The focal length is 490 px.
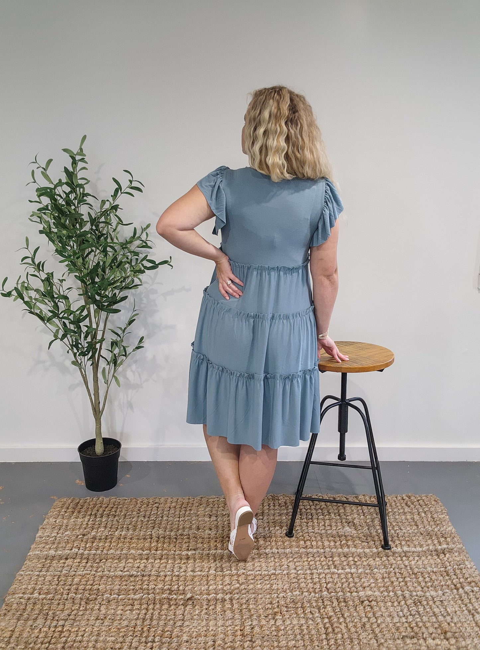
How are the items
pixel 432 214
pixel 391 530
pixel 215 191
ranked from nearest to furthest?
pixel 215 191 < pixel 391 530 < pixel 432 214

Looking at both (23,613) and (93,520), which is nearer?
(23,613)

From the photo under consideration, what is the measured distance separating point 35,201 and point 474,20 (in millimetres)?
2140

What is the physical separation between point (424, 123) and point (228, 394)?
1.65 metres

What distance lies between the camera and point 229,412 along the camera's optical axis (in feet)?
5.78

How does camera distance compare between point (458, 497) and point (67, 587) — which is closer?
point (67, 587)

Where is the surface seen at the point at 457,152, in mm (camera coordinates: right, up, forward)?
(1056, 838, 2402)

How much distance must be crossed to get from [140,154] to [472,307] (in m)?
1.86

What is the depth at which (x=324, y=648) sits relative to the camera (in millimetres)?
1486

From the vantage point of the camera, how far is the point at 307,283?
1801 millimetres

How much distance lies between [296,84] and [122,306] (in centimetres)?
137

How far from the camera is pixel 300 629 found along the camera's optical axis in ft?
5.10

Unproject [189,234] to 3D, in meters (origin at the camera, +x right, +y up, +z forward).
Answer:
(-0.17, 0.30, 1.67)

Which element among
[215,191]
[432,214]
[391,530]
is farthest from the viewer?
[432,214]

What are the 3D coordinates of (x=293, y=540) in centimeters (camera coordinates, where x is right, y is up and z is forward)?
(22, -86, 198)

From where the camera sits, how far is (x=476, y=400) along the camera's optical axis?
8.76ft

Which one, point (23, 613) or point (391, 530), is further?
point (391, 530)

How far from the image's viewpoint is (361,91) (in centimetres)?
234

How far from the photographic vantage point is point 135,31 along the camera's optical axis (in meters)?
2.29

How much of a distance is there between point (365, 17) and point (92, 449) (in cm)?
244

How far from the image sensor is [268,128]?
60.3 inches

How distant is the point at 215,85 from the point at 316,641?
2288 millimetres

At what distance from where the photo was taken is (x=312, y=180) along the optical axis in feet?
5.32
